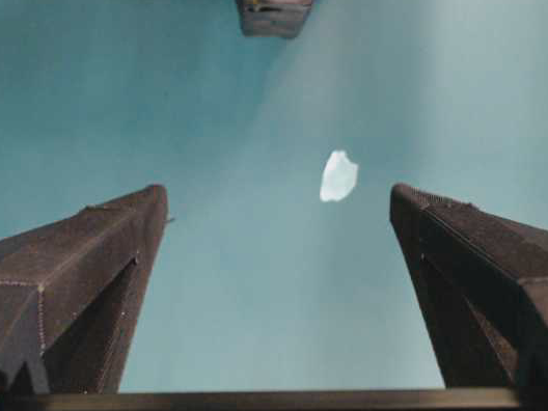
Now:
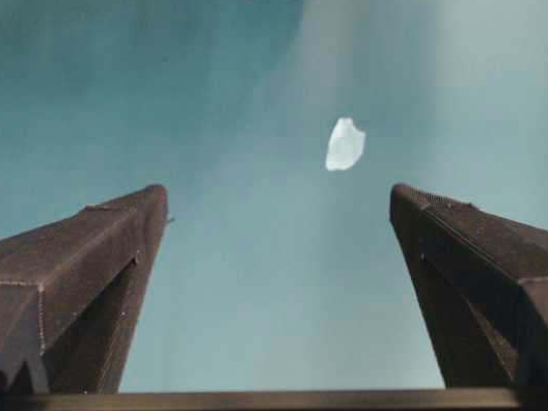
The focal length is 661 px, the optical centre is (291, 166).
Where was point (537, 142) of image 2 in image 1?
[522, 172]
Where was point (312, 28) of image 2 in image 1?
[306, 64]
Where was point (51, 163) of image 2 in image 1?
[56, 195]
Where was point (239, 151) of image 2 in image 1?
[236, 182]
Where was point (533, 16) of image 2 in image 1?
[517, 51]
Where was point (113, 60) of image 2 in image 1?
[116, 97]
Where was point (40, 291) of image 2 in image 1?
on the gripper
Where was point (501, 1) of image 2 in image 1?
[486, 37]
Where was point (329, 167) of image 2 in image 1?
[323, 198]
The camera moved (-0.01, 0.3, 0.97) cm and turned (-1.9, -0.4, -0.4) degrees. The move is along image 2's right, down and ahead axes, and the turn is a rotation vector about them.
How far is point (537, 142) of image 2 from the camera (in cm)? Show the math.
In image 1: (522, 172)
Lens distortion: small
Corrected for the turn = (522, 172) rotated by (1.9, 0.4, 0.4) degrees = (527, 152)
Disparity in x = 527 − 537 = -10 px
Pixels from centre = 527 − 291 = 236 px
Depth = (focal length × move right − pixels from centre × move ahead) ÷ disparity = (661 × (-0.01) − 236 × 0.97) ÷ (-10) = (-6.61 − 228.92) ÷ (-10) = -235.53 ÷ (-10) = 23.6 cm
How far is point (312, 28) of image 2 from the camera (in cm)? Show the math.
In image 1: (306, 64)
Lens distortion: small
Corrected for the turn = (306, 64) rotated by (1.9, 0.4, 0.4) degrees = (312, 42)
Disparity in y = 42 − 28 = 14 px
Pixels from centre = 42 − 166 = -124 px
Depth = (focal length × move down − pixels from centre × move ahead) ÷ disparity = (661 × 0.3 − (-124) × 0.97) ÷ 14 = (198.3 − (-120.28)) ÷ 14 = 318.58 ÷ 14 = 22.8 cm
